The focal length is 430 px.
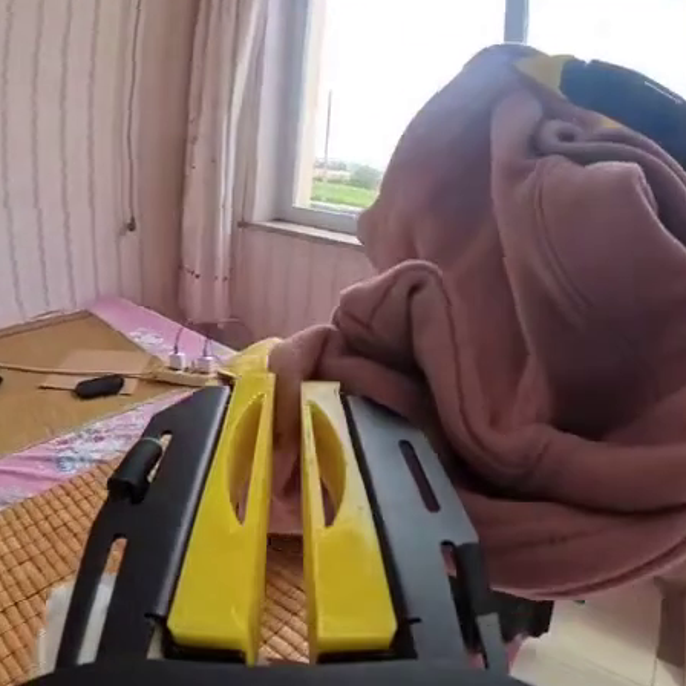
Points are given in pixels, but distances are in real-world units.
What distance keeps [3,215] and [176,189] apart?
2.820 feet

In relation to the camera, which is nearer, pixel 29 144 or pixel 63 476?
pixel 63 476

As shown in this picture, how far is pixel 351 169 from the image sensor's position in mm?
1879

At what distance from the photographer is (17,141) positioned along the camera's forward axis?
131.4 centimetres

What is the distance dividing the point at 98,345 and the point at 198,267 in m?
0.678

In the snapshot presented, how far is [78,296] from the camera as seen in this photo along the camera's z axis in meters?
1.765

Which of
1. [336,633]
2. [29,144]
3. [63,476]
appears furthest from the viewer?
[29,144]

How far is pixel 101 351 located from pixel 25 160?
89.4cm

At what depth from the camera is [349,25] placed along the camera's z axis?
65.38 inches

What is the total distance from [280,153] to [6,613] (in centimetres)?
205.2

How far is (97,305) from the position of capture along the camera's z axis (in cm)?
180.1

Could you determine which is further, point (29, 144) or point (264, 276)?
point (264, 276)

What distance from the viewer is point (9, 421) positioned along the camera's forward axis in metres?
0.964

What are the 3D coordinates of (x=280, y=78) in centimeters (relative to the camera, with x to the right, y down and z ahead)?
(-26.6, -126.1, 182.9)

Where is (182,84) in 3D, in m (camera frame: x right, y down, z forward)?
(-0.745, -1.275, 1.802)

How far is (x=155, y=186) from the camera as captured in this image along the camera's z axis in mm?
1892

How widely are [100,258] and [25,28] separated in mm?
1103

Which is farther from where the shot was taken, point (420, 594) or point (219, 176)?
point (219, 176)

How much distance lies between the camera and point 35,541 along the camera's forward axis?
2.136ft

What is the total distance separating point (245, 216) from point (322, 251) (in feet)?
1.583

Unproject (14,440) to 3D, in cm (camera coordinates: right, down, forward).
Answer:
(-85.9, 24.8, 90.1)

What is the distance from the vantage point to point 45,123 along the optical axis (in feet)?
4.525

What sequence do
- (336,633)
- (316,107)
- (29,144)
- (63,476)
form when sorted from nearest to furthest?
1. (336,633)
2. (63,476)
3. (29,144)
4. (316,107)
